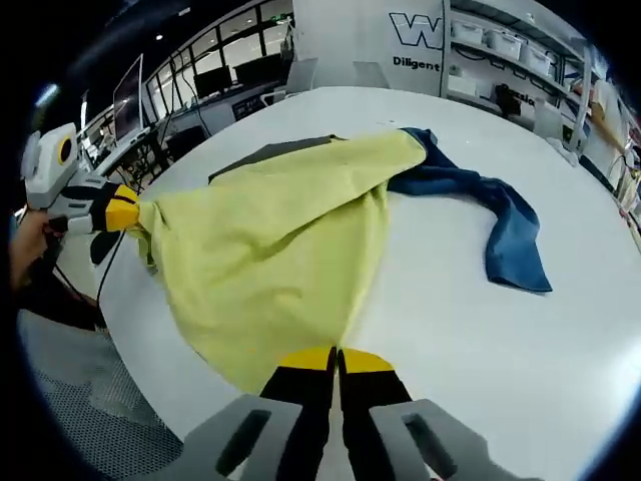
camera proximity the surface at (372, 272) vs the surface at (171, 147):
surface at (372, 272)
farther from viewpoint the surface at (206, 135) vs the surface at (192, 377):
surface at (206, 135)
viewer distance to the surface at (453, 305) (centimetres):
14.0
